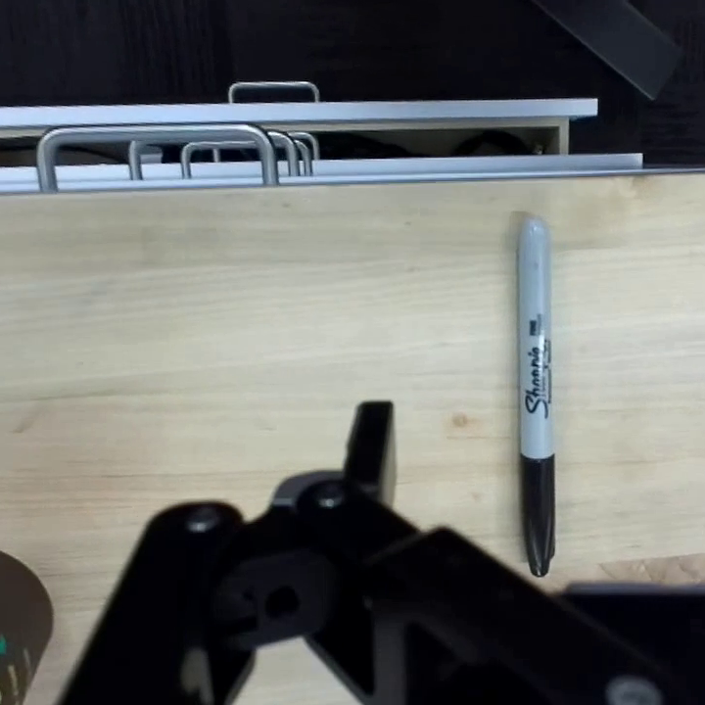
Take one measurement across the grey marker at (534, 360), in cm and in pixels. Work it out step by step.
Physical size ≈ 13.8 cm
Edges: (532, 217), (539, 575)
Size in the image = √((539 − 532)² + (575 − 217)²) = 358 px
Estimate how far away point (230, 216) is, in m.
0.236
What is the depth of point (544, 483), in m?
0.271
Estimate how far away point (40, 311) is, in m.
0.235
